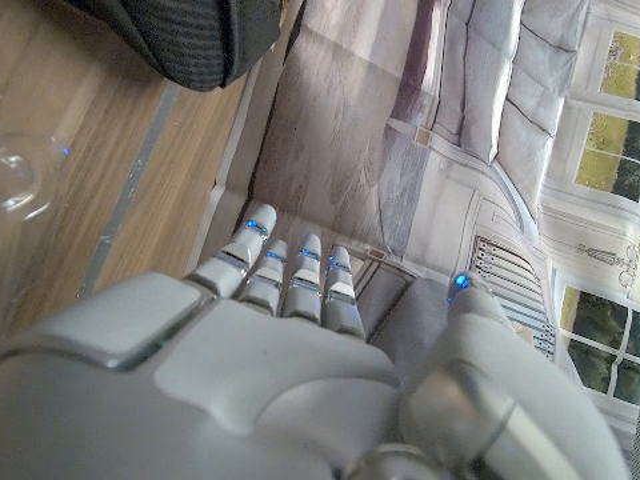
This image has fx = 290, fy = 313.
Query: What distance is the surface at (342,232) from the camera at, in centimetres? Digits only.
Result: 42.8
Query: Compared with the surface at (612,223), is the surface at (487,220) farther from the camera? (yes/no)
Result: no
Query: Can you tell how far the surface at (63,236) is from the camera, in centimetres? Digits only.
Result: 21.4
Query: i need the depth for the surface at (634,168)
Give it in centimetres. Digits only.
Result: 55.0
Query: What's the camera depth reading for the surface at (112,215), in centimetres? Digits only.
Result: 25.6
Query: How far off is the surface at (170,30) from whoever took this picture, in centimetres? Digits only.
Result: 16.7
